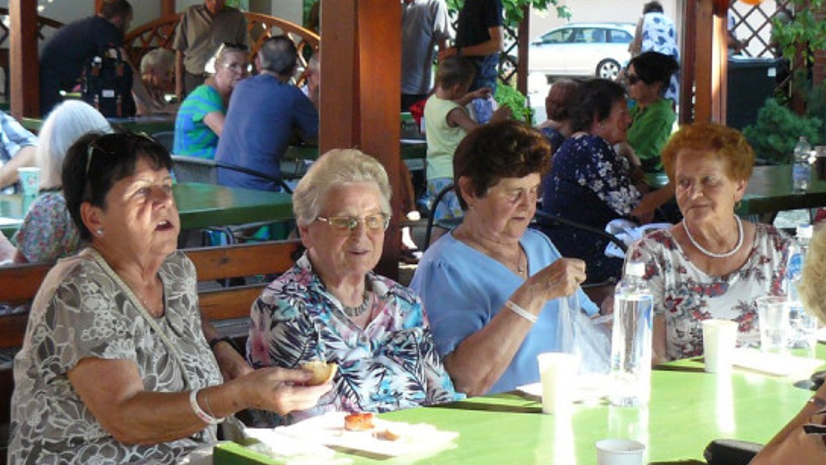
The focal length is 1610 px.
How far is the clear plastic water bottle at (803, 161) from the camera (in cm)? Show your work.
Edges: (805, 137), (801, 191)
Actual span: about 26.3 cm
Span in the image = sqrt((805 - 801)^2 + (191 - 137)^2) = 54 px
Distance from the camera = focal length * actual span / span in the image = 1610 * 26.3 / 54 = 784.1 cm
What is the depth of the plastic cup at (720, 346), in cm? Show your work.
Edges: (720, 319), (720, 373)
Actual span: about 11.9 cm
Span in the image = 373 - 319 = 54 px
Distance from the camera = focal length * actual span / span in the image = 1610 * 11.9 / 54 = 354.8 cm
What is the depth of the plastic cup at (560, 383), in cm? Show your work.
Edges: (558, 353), (558, 414)
Actual span: about 12.1 cm
Span in the image = 414 - 353 = 61 px
Distance from the camera = focal length * actual span / span in the image = 1610 * 12.1 / 61 = 319.4 cm
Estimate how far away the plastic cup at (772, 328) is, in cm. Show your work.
Edges: (772, 296), (776, 353)
Actual span: about 12.9 cm
Span in the image = sqrt((776 - 772)^2 + (353 - 296)^2) = 57 px
Distance from the camera = focal length * actual span / span in the image = 1610 * 12.9 / 57 = 364.4 cm
